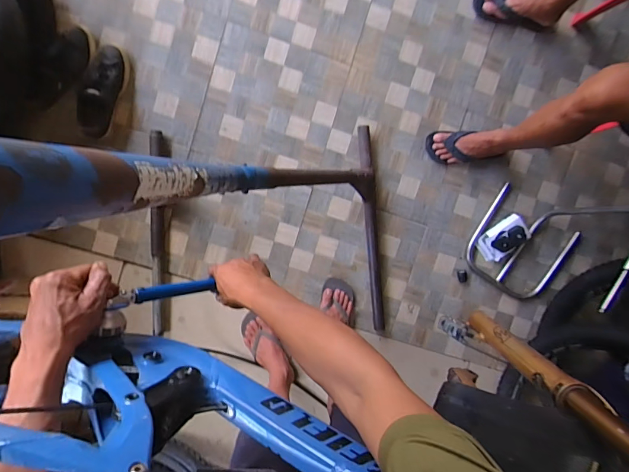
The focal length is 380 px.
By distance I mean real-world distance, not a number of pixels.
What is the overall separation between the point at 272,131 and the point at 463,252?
29.05 inches

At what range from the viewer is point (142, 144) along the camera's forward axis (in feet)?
3.919

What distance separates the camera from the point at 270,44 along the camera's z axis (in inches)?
45.92

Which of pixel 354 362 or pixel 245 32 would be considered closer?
pixel 354 362

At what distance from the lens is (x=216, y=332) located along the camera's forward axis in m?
1.251

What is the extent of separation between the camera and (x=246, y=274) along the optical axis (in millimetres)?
592

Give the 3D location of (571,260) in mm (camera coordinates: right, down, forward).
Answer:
(891, 84, 1280)

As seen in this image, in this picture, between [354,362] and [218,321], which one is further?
[218,321]

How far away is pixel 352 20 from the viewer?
3.828 ft

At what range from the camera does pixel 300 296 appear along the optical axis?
125.5cm

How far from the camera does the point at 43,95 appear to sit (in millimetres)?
1090

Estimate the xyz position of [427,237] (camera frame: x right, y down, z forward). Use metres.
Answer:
(0.375, 0.005, 1.245)

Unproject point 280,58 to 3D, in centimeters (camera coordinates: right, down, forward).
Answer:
(-10.4, -54.3, 117.1)

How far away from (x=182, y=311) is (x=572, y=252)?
1334 mm

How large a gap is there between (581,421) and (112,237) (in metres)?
1.241

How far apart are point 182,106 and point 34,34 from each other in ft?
1.256

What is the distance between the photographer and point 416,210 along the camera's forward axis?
1.226m

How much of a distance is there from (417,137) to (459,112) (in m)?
0.161

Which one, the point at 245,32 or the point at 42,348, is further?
the point at 245,32

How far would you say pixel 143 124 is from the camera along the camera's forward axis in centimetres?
118.5

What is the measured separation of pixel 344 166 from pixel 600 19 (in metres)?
0.924
